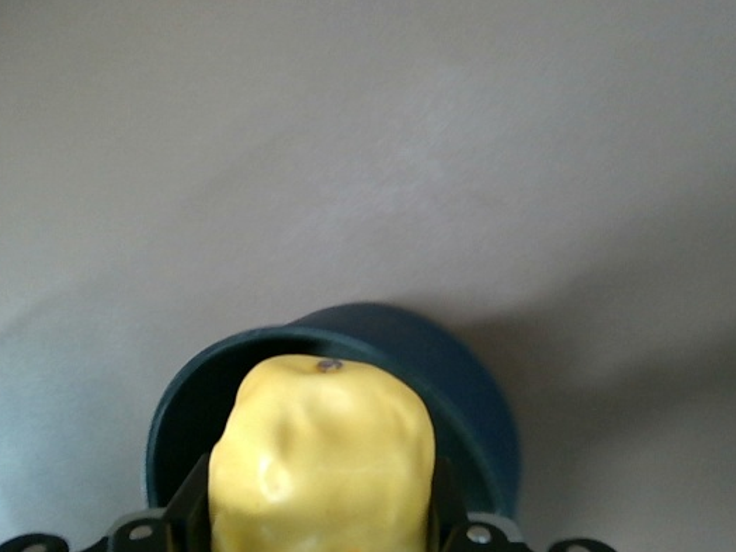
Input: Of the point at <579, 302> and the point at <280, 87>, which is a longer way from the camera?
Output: point at <280, 87>
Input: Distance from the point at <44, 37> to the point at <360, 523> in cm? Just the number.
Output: 37.5
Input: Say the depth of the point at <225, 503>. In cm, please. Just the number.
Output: 12.5
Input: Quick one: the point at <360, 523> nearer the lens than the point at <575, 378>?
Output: Yep
